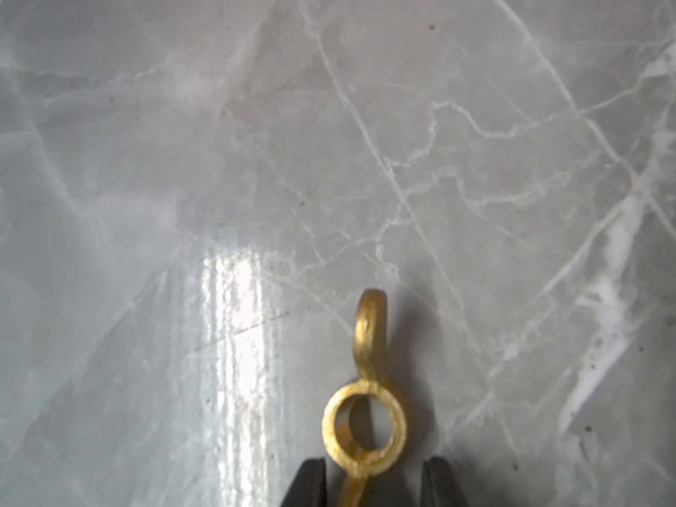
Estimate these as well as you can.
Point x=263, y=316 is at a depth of 117mm.
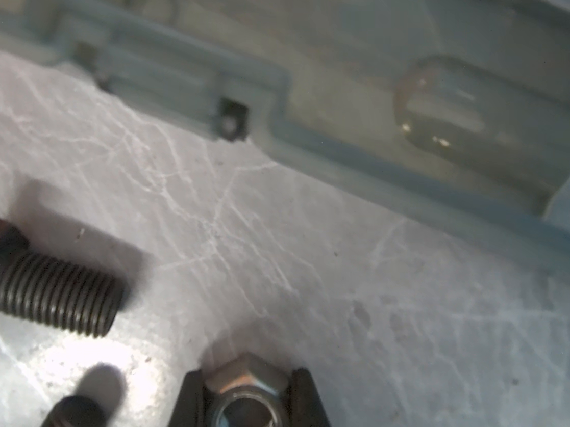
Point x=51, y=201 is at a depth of 93mm.
